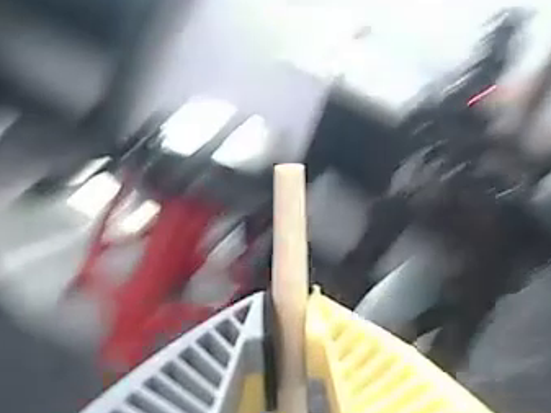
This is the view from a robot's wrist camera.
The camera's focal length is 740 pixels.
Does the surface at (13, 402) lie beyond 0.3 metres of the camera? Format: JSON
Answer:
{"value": true}
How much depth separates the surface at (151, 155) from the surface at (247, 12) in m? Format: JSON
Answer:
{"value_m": 0.77}
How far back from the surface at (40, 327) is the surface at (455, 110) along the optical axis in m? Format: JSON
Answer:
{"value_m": 0.60}
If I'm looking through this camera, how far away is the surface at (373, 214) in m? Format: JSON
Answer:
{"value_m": 1.30}
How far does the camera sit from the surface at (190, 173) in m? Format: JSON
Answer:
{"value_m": 1.52}
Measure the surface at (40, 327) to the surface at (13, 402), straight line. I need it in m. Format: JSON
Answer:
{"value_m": 0.08}
